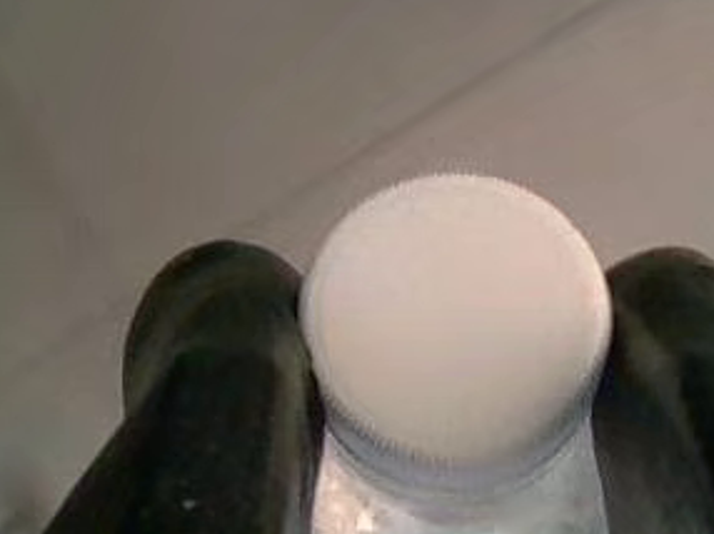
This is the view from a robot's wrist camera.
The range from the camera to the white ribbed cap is 9 centimetres.
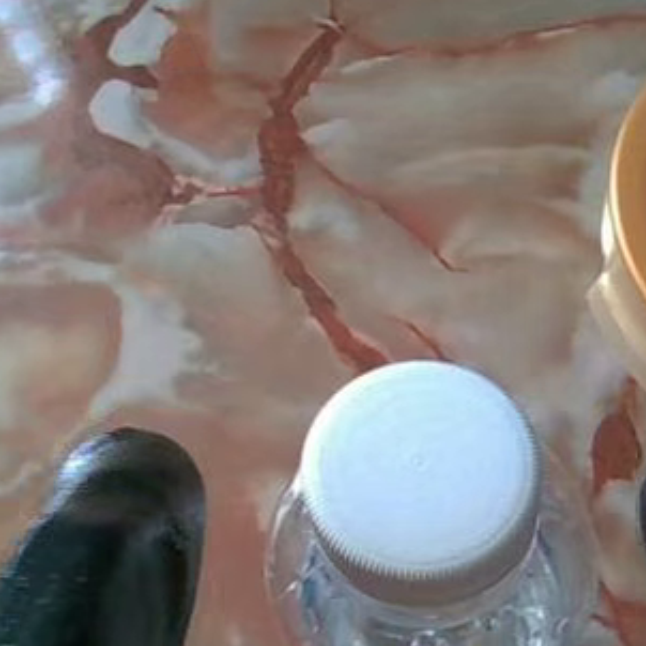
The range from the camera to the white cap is 10 centimetres.
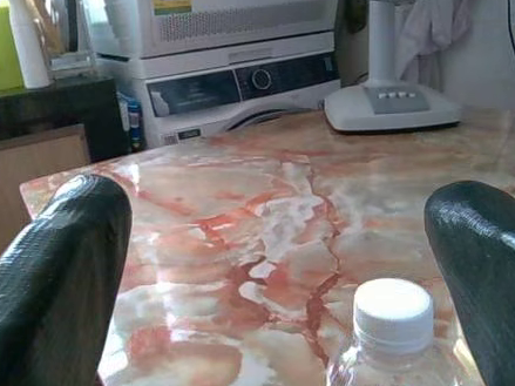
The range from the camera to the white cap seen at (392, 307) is 18 centimetres.
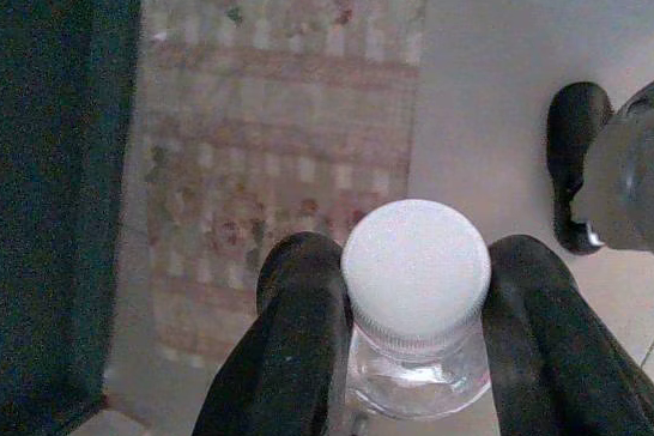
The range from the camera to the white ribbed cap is 9 centimetres.
